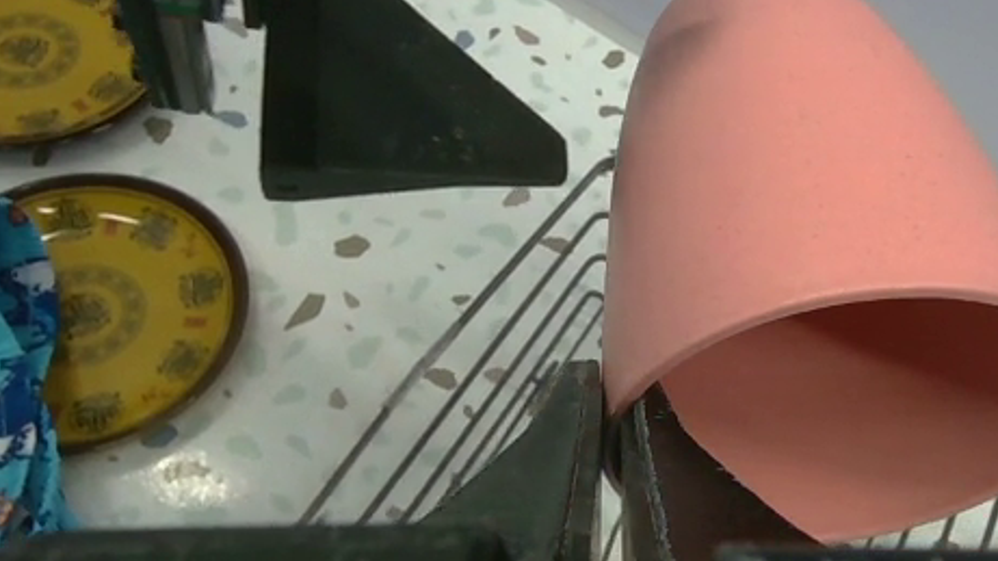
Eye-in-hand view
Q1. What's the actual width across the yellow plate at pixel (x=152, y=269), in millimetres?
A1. 89mm

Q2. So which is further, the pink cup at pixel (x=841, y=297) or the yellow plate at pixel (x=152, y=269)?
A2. the yellow plate

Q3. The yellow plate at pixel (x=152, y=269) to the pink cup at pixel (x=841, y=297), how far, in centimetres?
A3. 42cm

